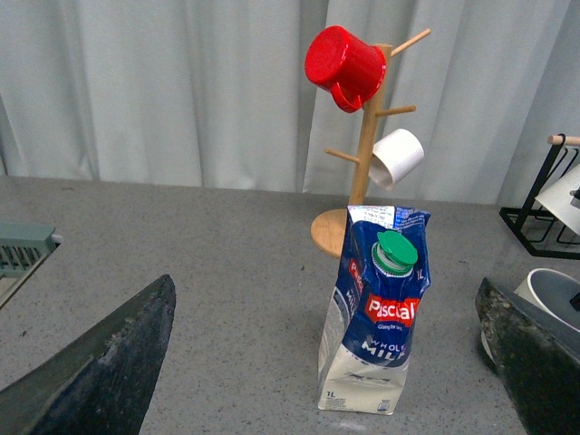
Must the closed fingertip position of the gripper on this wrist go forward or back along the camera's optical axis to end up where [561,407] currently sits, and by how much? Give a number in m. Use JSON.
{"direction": "back", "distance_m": 0.029}

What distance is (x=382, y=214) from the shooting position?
0.939 ft

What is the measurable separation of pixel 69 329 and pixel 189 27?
0.465 m

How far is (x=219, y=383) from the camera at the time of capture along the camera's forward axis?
14.63 inches

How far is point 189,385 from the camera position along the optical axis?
14.48 inches

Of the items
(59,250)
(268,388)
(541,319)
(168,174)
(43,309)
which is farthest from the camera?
(168,174)

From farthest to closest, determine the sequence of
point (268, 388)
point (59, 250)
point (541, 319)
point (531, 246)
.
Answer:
point (531, 246)
point (59, 250)
point (268, 388)
point (541, 319)

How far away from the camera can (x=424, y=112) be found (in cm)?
61.2

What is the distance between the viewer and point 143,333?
0.263 feet

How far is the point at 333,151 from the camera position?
18.98 inches

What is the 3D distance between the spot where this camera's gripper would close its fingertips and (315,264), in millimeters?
440

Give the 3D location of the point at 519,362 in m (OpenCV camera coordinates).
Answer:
(0.053, 0.032, 0.083)

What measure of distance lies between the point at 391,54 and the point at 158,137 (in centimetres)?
42.8

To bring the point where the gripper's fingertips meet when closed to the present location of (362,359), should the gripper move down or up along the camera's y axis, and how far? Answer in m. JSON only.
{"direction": "down", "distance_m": 0.087}

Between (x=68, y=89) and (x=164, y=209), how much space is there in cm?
27.1

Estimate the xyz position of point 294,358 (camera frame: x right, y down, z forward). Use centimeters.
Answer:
(0.6, 15.0, 40.1)

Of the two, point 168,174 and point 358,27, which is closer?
point 358,27

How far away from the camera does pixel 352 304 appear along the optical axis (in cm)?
31.0

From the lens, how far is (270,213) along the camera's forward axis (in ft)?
2.124

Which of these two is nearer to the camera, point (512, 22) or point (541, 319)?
point (541, 319)

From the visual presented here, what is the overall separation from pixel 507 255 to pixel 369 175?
0.872 feet

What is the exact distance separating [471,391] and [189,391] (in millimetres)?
294

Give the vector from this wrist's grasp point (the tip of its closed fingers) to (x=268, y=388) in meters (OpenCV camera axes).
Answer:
(-0.032, 0.151, 0.268)

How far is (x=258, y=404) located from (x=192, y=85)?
1.651ft

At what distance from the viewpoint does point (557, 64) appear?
0.587 meters

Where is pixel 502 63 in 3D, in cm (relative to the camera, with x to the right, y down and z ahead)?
(34.1, -25.6, 57.4)

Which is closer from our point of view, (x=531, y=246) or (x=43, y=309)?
(x=43, y=309)
